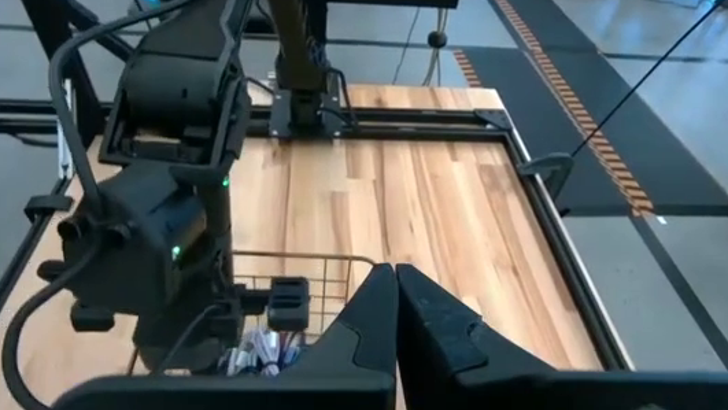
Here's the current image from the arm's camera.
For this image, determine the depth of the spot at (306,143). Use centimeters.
78.7
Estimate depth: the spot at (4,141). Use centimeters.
192.0
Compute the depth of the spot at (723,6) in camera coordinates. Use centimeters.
393.8
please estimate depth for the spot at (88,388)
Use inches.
1.4
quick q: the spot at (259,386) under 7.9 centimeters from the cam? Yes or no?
yes
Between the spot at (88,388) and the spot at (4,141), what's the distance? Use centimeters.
247.3
